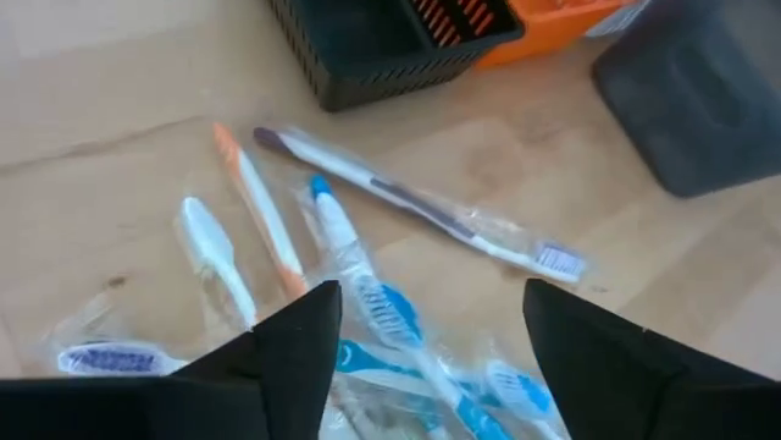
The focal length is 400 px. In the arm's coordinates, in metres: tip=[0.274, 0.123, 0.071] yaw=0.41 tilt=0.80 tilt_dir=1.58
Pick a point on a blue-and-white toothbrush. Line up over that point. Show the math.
Blue-and-white toothbrush: at (386, 307)
Going straight down, the gripper lands at: (361, 321)
Offset right in the image ≈ 0.009 m
Offset up in the image ≈ 0.006 m
Image right, in the arm's axes = (cos(yaw), sin(yaw)) = (cos(0.41), sin(0.41)) = (0.917, 0.399)
Image up, in the arm's axes = (-sin(yaw), cos(yaw)) = (-0.399, 0.917)
Move = offset right × image right + offset up × image up = 0.009 × (0.917, 0.399) + 0.006 × (-0.399, 0.917) = (0.006, 0.009) m
Target = tip + move = (0.274, 0.123) + (0.006, 0.009) = (0.280, 0.132) m
Length of the move = √(0.006² + 0.009²) = 0.011 m
Already lined up (within 0.02 m)? 0.011 < 0.02, so yes
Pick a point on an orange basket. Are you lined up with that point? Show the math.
Orange basket: at (557, 18)
Going straight down, the gripper lands at: (361, 321)
Offset right in the image ≈ 0.091 m
Offset up in the image ≈ 0.159 m
Image right, in the arm's axes = (cos(yaw), sin(yaw)) = (cos(0.41), sin(0.41)) = (0.917, 0.399)
Image up, in the arm's axes = (-sin(yaw), cos(yaw)) = (-0.399, 0.917)
Move = offset right × image right + offset up × image up = 0.091 × (0.917, 0.399) + 0.159 × (-0.399, 0.917) = (0.020, 0.182) m
Target = tip + move = (0.274, 0.123) + (0.020, 0.182) = (0.294, 0.305) m
Length of the move = √(0.020² + 0.182²) = 0.183 m
Lined up (within 0.02 m)? 0.183 ≥ 0.02, so no
